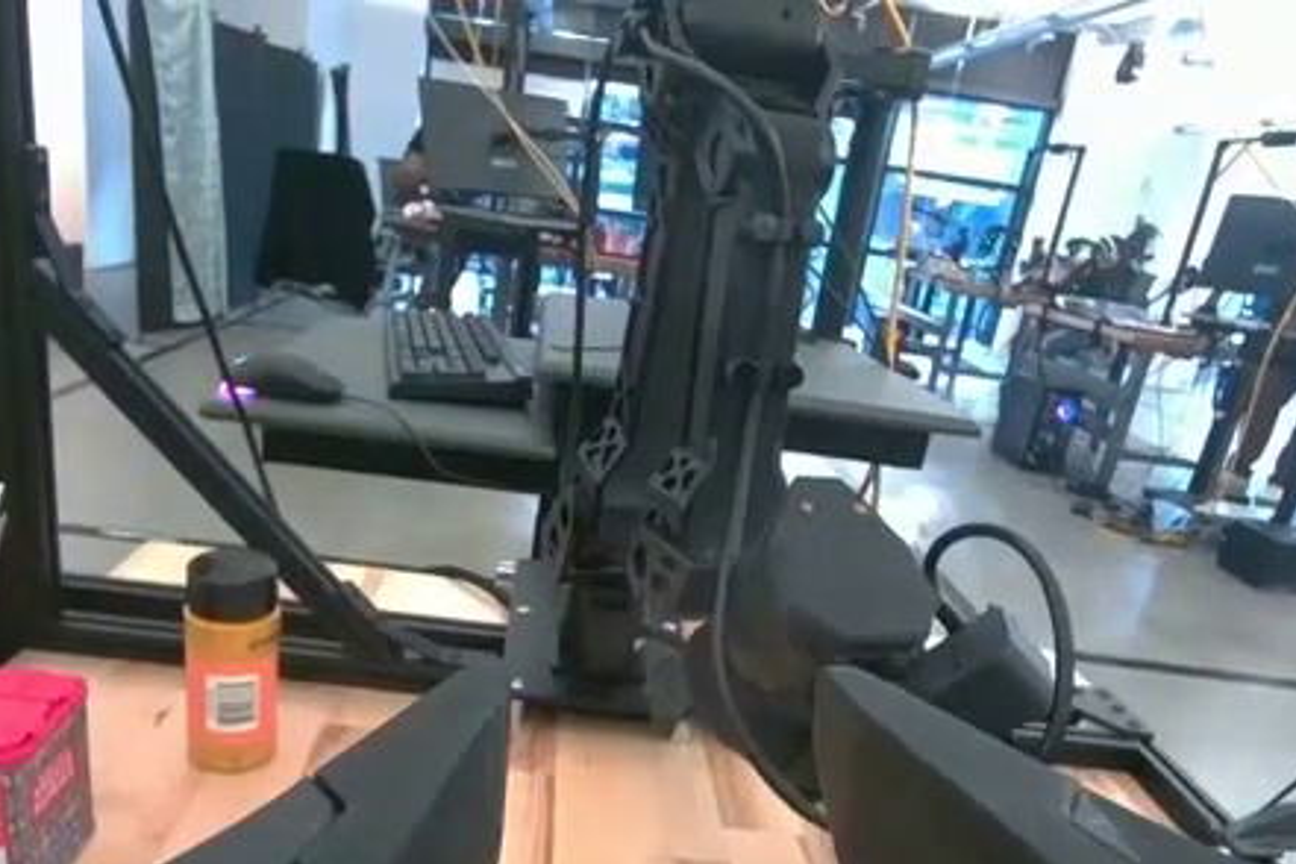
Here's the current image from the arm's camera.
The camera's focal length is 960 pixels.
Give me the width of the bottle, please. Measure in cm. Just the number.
4.5
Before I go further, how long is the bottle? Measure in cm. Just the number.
11.7
